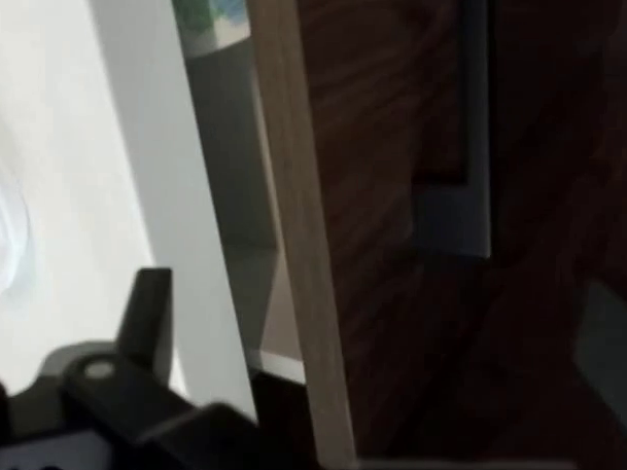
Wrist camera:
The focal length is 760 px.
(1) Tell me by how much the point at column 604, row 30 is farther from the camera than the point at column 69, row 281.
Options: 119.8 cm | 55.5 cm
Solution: 55.5 cm
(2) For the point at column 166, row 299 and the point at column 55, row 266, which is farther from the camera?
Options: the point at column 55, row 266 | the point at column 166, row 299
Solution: the point at column 55, row 266
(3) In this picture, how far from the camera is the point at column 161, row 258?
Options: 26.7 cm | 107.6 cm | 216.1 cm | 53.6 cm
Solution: 26.7 cm
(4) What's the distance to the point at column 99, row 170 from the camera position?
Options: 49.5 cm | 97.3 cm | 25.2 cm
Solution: 25.2 cm
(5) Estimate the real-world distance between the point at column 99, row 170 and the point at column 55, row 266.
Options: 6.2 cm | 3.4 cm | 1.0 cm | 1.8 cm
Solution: 6.2 cm
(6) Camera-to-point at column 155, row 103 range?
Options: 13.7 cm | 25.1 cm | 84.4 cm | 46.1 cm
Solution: 25.1 cm
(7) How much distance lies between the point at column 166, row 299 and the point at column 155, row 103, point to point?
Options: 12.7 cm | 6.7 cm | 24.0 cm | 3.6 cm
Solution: 12.7 cm
